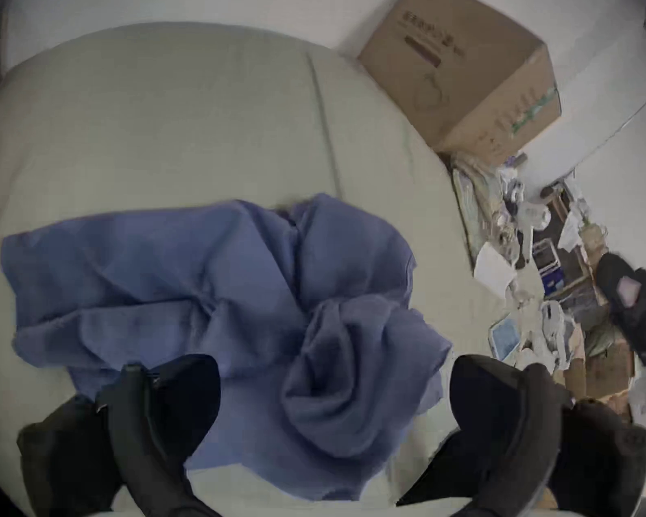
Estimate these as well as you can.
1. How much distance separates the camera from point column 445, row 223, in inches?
16.6 in
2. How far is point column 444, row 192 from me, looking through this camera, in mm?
483 mm
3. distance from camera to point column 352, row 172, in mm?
344 mm
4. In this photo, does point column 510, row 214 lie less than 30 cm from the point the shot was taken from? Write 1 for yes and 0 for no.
0
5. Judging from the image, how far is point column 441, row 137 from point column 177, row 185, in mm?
661 mm
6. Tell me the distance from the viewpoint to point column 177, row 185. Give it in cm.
20.9 cm
